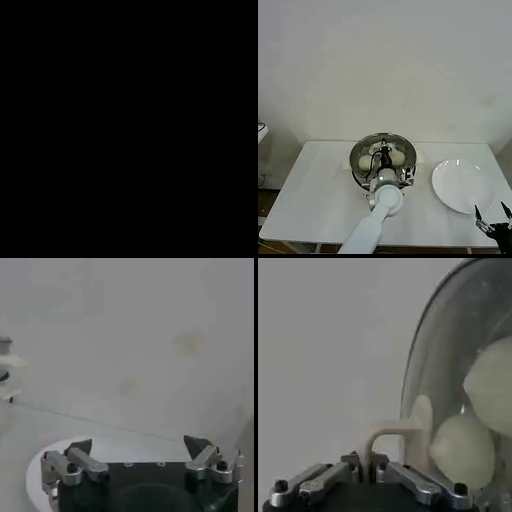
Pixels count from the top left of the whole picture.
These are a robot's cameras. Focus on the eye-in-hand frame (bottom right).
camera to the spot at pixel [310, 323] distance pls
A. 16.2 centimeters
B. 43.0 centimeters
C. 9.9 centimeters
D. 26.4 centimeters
B.
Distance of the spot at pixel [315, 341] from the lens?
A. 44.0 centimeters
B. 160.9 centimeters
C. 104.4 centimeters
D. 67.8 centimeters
A.
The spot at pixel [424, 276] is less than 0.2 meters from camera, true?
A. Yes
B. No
B.
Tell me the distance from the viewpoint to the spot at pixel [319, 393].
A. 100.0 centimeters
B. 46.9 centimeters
B.
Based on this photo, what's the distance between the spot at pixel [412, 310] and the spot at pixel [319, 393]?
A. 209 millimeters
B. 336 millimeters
A.
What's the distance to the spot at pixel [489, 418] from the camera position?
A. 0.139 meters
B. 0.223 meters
B.
